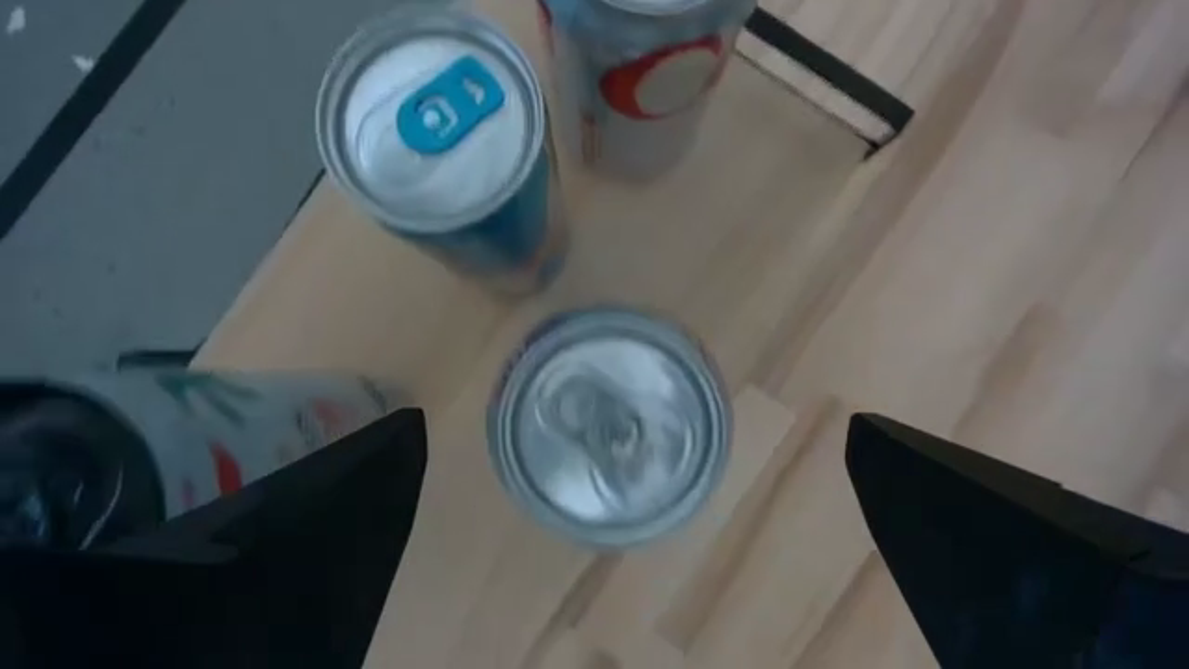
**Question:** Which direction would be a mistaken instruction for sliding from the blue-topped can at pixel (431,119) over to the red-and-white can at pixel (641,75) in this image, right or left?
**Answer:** Left.

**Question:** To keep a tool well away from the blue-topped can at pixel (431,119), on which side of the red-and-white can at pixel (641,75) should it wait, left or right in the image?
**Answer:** Right.

